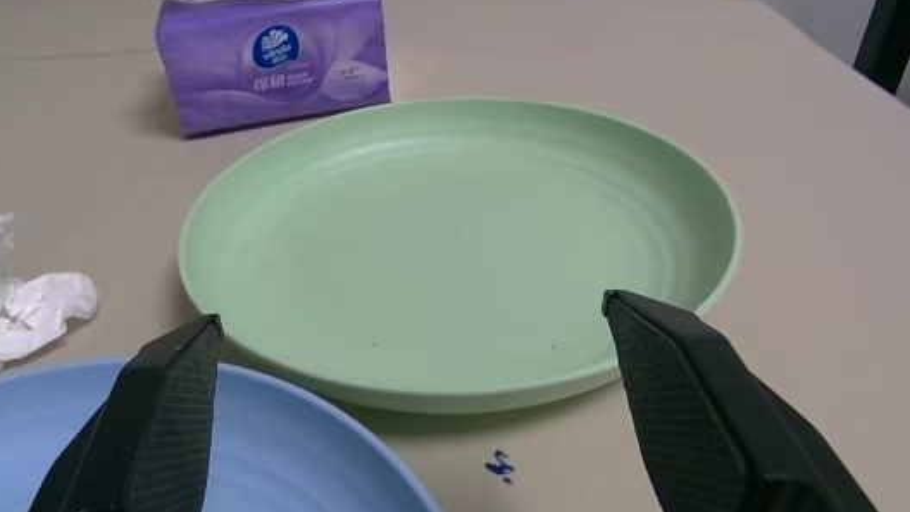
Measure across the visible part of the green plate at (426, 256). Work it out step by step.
Physical size ~ 18.1 cm
Edge pixels: (178, 256), (740, 256)
Size in the image = 740 - 178 = 562 px
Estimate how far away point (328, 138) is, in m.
0.318
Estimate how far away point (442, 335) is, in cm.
22.6
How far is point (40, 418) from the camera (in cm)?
20.0
